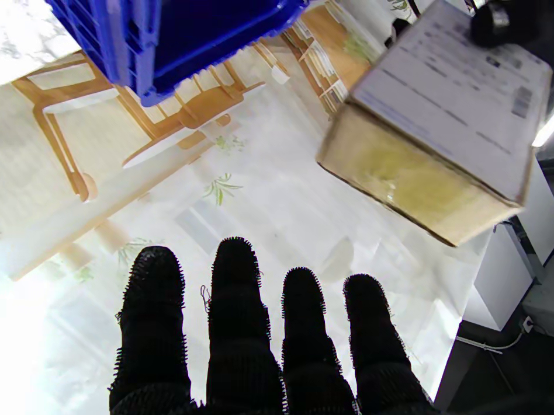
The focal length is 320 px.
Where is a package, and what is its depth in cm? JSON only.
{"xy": [426, 145], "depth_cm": 12.3}
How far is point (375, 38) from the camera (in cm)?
115.6
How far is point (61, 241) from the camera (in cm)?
47.9
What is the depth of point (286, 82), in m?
0.861
